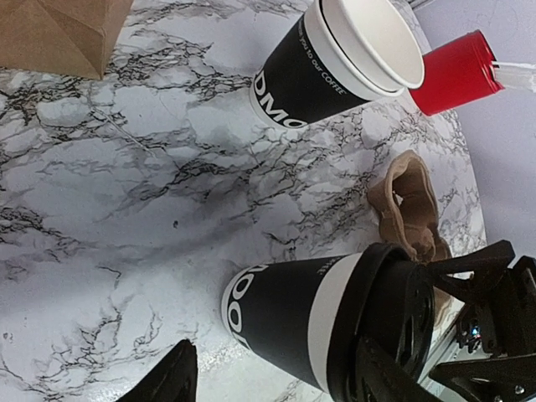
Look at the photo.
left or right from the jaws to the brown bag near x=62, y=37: Left.
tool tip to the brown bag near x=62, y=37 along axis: 3 in.
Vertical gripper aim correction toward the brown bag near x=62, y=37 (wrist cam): Up.
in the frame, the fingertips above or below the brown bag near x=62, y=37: Below.
